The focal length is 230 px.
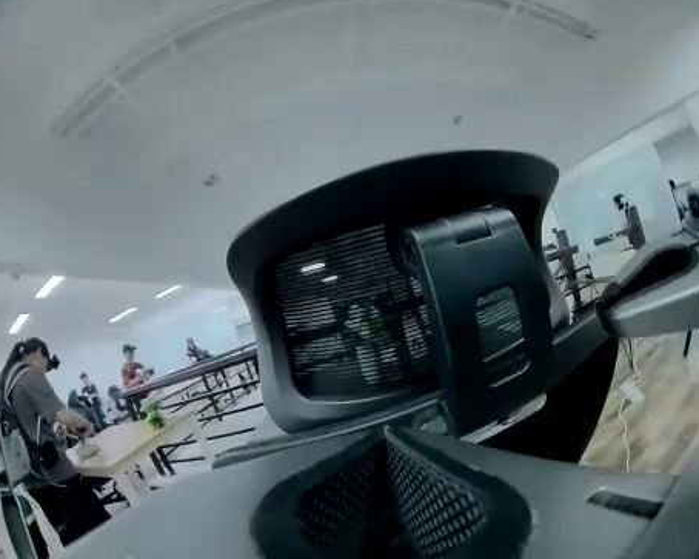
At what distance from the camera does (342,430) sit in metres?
0.154

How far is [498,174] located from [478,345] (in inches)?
4.11

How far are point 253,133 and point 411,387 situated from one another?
3.039 metres

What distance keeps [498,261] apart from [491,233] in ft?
0.048

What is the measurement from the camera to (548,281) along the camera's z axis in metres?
0.200

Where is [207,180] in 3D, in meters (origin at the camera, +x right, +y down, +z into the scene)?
(-1.732, -1.213, 2.618)

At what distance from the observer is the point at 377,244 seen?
149 mm

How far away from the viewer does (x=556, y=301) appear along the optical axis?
7.43 inches

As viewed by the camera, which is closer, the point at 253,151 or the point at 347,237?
the point at 347,237

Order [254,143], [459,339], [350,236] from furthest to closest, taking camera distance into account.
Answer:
[254,143]
[350,236]
[459,339]

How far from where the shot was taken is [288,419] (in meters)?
0.187

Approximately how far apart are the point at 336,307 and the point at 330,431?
0.321ft

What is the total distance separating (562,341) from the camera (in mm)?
149

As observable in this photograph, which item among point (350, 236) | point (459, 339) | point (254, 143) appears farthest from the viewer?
point (254, 143)

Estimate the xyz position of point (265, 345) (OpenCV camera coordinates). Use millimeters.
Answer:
(-75, 57, 198)

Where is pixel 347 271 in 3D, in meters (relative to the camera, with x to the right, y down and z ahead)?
(-0.002, -0.005, 0.159)

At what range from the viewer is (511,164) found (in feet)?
0.384

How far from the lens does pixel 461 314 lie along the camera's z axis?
0.320ft

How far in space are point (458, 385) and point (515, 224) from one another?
0.089 metres

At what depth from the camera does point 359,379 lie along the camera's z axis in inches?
6.95

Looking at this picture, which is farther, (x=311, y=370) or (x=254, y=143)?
(x=254, y=143)

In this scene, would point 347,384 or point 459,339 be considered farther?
point 347,384

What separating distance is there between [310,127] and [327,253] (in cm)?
299.2
